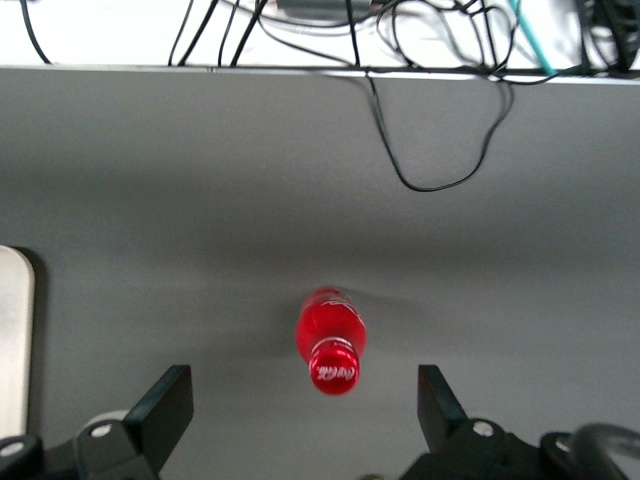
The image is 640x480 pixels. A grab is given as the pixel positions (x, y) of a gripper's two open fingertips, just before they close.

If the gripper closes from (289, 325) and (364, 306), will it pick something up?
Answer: No

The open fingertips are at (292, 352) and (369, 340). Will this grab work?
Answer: Yes

